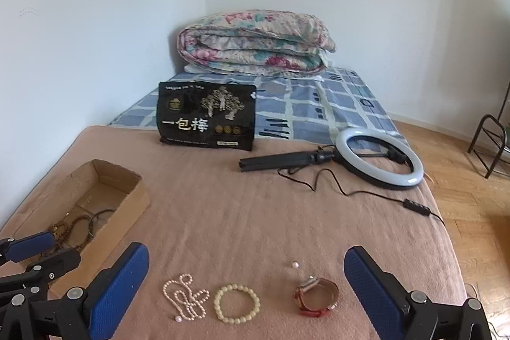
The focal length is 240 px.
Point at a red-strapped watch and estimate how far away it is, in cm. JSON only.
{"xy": [315, 296], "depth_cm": 28.7}
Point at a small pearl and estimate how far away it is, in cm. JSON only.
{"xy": [295, 265], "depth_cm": 32.4}
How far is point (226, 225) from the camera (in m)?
0.388
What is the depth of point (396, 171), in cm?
49.6
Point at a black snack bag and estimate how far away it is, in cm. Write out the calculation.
Position in the image: (206, 120)
Edge pixels: (203, 147), (208, 81)
Span in the image = √((208 - 203)² + (147 - 81)²) = 66 px
Actual span ≈ 15.4 cm
Depth = focal length × actual span / span in the image = 240 × 15.4 / 66 = 56.0 cm
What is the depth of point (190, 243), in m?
0.358
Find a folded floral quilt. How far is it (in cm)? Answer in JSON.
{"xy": [254, 43], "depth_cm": 97.8}
